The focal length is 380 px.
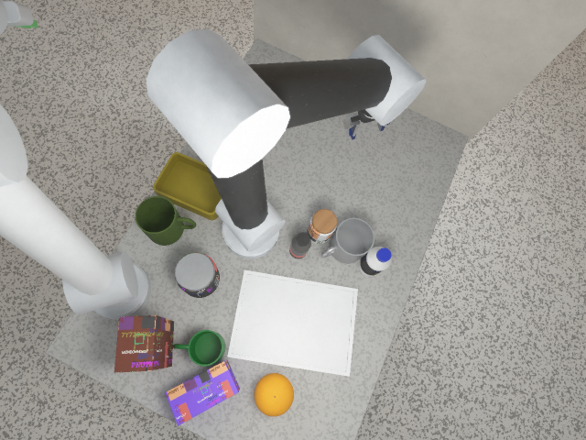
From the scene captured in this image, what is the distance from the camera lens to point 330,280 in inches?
36.41

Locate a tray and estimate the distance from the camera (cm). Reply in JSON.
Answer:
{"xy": [189, 185], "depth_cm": 96.4}

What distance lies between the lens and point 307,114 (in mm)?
483

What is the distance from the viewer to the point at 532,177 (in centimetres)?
198.4

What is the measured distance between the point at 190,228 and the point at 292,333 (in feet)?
1.11

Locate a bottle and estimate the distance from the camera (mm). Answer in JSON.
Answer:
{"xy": [375, 261], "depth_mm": 850}

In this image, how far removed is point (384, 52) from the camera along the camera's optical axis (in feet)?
2.10

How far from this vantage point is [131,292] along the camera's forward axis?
29.22 inches

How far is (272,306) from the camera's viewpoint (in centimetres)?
89.0

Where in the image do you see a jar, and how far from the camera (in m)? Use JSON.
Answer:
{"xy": [321, 225], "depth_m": 0.862}

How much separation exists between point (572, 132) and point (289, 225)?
6.471 feet

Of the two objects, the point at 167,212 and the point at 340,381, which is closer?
the point at 340,381

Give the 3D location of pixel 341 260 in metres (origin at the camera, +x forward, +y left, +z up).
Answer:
(0.929, -0.116, -0.098)

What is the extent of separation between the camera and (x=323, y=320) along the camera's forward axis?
891 millimetres

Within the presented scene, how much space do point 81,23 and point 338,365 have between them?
2.16 m

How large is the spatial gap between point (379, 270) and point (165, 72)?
0.64 meters

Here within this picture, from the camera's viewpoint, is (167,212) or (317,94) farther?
(167,212)

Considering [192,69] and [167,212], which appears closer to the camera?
[192,69]

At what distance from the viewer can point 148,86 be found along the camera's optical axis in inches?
15.61

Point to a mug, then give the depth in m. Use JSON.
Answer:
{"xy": [159, 219], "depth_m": 0.929}

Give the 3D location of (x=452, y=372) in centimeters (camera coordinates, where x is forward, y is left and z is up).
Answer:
(164.2, -68.2, -65.1)
